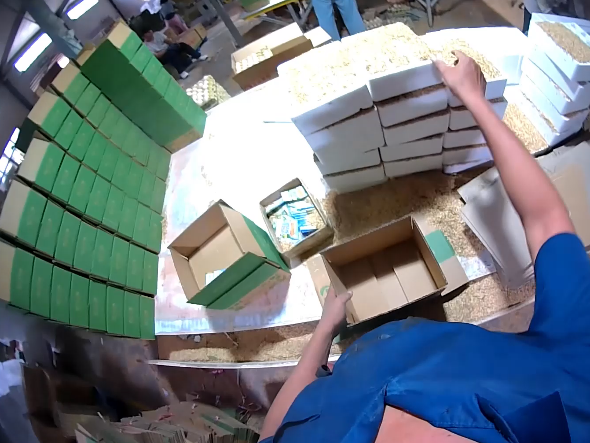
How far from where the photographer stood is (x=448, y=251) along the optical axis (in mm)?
693

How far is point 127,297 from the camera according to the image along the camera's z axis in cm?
95.5

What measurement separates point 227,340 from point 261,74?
5.455 feet

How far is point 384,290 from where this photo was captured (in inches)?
28.27

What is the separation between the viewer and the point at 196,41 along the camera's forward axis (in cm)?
365.1

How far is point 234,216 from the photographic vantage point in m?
0.757

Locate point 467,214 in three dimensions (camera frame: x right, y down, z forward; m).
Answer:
(0.459, -0.017, 0.616)

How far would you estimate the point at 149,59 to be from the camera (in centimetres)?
99.4

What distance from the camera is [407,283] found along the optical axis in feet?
2.274

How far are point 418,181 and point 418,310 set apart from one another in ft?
1.279

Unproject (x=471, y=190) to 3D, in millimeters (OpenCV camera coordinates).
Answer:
(511, -90, 664)

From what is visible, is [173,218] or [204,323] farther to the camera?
[173,218]

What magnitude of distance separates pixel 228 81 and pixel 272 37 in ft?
3.560

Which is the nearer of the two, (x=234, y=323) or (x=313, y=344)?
(x=313, y=344)

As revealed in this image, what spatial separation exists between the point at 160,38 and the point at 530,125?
177.96 inches

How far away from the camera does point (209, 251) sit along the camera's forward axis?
2.710 feet

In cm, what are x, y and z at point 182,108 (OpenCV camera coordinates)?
(-61.4, -57.9, 125.8)

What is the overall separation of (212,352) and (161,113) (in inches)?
44.69

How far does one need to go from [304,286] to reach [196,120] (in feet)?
3.573

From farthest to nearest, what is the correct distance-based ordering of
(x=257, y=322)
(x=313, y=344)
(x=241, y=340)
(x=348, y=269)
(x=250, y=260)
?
(x=241, y=340), (x=257, y=322), (x=348, y=269), (x=250, y=260), (x=313, y=344)

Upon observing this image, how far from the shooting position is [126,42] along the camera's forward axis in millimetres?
825

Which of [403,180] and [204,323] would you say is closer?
[403,180]

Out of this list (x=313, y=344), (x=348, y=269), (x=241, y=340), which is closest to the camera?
(x=313, y=344)
